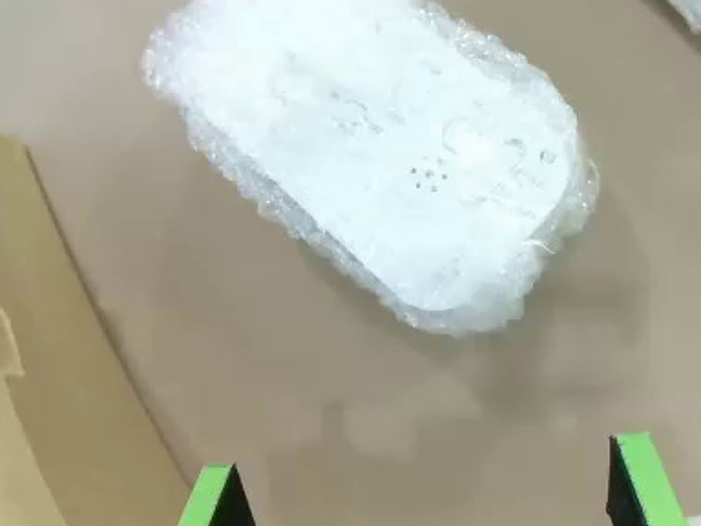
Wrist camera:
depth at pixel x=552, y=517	22.7 cm
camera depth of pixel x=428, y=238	19.5 cm
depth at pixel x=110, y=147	29.6 cm
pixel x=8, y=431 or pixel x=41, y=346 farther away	pixel x=8, y=431
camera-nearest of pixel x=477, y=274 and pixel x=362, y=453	pixel x=477, y=274
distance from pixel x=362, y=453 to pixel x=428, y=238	9.9 cm
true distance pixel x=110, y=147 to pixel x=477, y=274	19.3 cm
